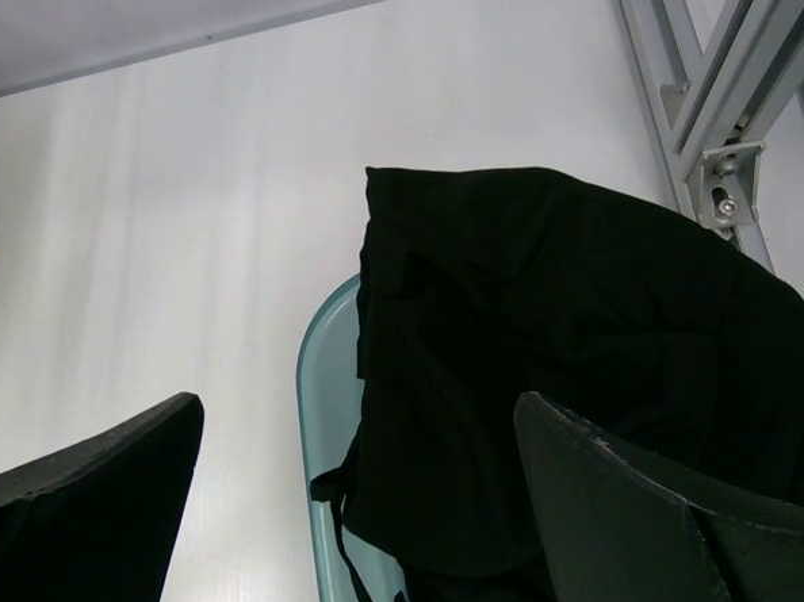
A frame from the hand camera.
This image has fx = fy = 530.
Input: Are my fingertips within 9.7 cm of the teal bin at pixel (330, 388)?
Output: no
